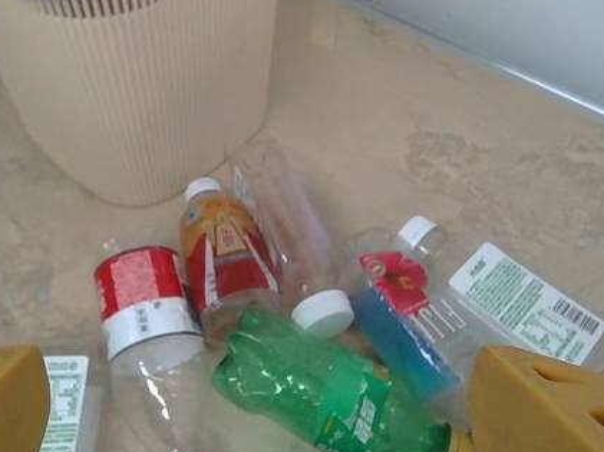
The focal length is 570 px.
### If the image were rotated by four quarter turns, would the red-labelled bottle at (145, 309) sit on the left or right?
left

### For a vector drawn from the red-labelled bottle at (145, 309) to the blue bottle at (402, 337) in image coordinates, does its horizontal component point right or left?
right

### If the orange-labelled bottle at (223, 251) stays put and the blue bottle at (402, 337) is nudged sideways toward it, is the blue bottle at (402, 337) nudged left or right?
left

